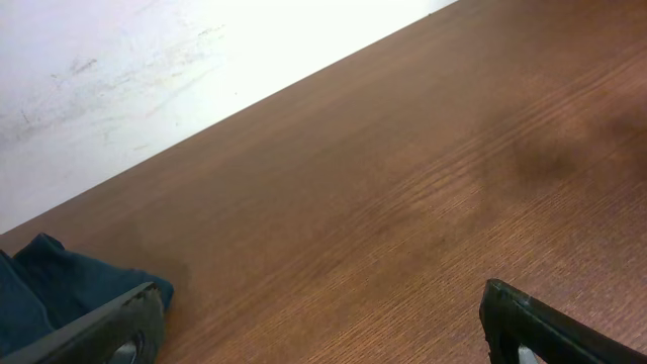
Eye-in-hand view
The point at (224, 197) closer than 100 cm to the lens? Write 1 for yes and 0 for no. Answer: 1
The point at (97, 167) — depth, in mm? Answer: 549
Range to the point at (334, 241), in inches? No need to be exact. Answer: 12
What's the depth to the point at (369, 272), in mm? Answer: 279
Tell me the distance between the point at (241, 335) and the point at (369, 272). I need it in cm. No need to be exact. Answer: 12
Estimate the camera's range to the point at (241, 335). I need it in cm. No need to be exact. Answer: 27
